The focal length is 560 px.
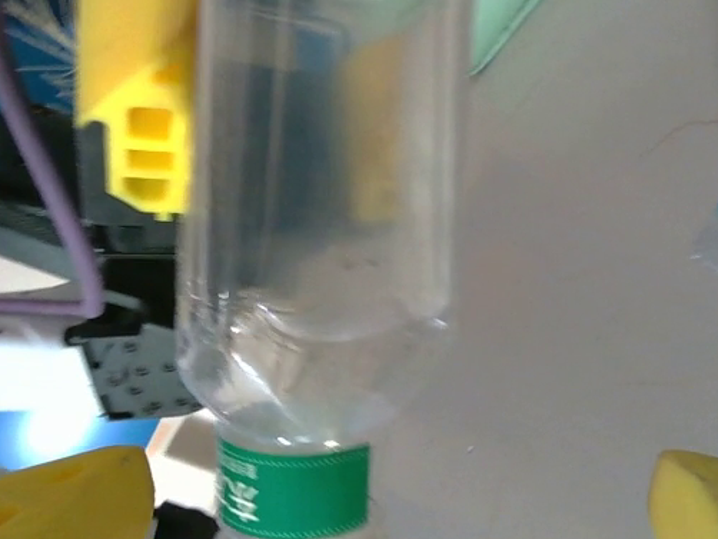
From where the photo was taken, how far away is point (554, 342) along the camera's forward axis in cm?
35.2

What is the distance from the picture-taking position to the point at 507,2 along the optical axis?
596 millimetres

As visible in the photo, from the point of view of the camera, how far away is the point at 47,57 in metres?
0.610

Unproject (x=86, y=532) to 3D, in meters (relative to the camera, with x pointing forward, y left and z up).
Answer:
(0.079, 0.037, -0.036)

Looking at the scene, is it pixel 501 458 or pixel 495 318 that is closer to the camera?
pixel 501 458

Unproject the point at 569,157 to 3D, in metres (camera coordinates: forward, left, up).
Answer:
(0.425, -0.163, 0.086)

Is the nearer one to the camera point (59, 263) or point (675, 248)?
point (59, 263)

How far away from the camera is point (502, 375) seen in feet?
1.253

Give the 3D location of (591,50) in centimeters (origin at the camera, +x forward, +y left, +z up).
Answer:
(46.7, -19.8, 18.7)

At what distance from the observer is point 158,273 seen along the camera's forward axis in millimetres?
278

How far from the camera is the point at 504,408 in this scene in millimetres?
365

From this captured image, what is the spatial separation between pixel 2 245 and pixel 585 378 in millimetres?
303

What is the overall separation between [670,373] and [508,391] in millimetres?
118

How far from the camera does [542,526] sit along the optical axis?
11.62 inches

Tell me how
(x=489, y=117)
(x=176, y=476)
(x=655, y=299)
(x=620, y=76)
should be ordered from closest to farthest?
1. (x=655, y=299)
2. (x=620, y=76)
3. (x=489, y=117)
4. (x=176, y=476)

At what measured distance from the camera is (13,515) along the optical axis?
7.2 cm

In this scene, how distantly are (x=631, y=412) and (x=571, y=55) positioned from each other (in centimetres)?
34.7

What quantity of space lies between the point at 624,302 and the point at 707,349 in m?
0.063

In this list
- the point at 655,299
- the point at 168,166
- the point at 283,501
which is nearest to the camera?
the point at 283,501

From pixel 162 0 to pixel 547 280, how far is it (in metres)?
0.322

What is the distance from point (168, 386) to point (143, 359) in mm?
19

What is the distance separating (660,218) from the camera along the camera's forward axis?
1.045 feet

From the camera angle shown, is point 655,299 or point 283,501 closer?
point 283,501
